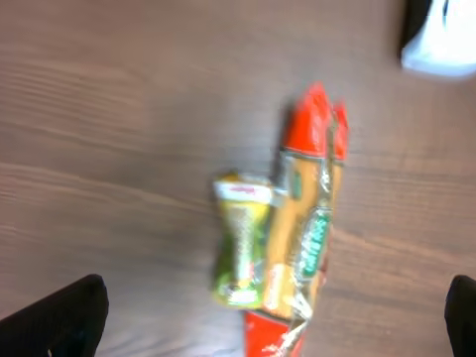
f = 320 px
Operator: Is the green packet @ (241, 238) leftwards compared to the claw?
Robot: yes
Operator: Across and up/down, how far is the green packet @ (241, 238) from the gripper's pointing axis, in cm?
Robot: Move the gripper 2.9 cm to the left and 12.2 cm down.
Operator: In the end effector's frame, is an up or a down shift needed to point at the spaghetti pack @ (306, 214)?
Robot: Go down.
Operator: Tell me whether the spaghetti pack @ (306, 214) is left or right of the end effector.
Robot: The answer is right.
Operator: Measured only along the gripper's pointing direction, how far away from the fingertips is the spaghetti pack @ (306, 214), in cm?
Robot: Around 21.3 cm to go.
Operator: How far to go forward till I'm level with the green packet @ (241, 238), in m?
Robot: Close to 0.191 m.
